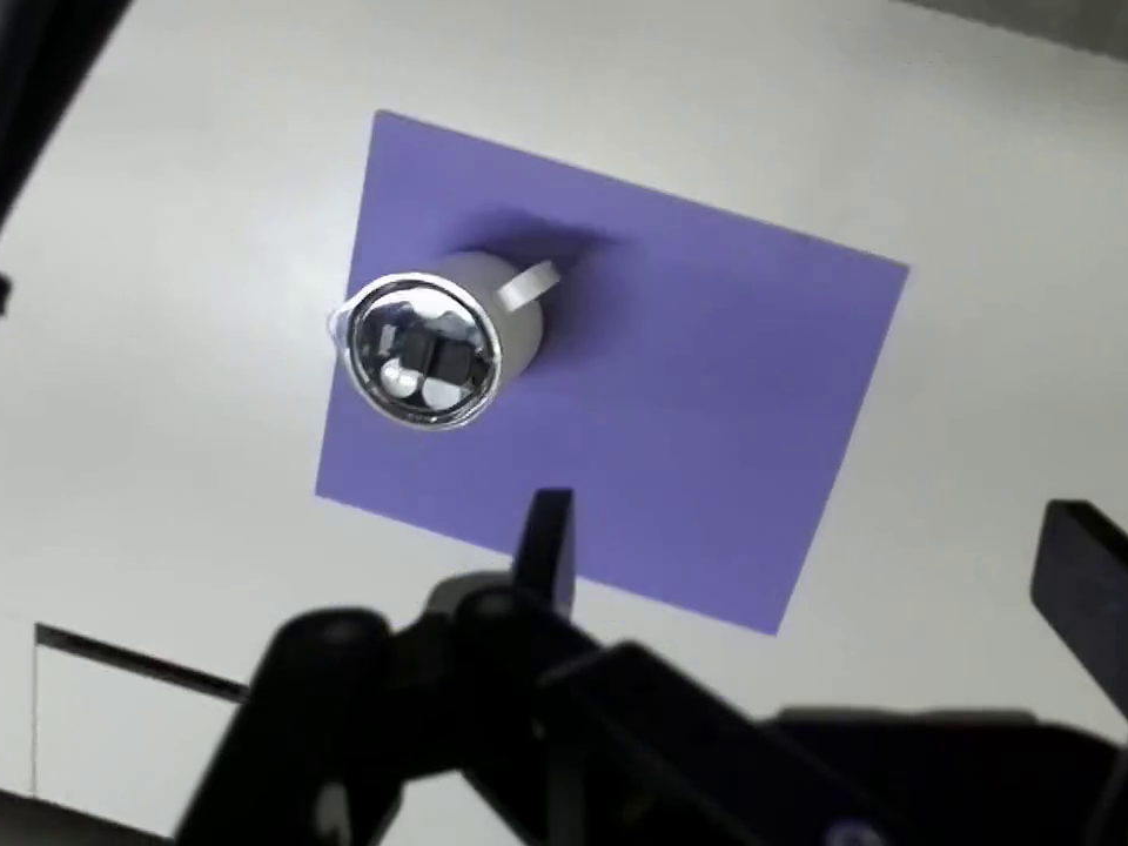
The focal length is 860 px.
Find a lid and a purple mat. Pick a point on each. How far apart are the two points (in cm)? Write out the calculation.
Lid: pixel (422, 315), depth: about 45.4 cm
Purple mat: pixel (702, 375), depth: about 53.9 cm
Offset across the image: about 15.5 cm
Depth offset = 53.9 - 45.4 = 8.5 cm
Straight-line distance = sqrt(offset across the image^2 + depth offset^2) = sqrt(15.5^2 + 8.5^2) = 17.7 cm
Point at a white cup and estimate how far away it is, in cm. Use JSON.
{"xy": [510, 322], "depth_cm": 46.4}
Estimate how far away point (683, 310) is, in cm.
52.8
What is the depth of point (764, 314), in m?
0.524
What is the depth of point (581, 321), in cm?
53.7
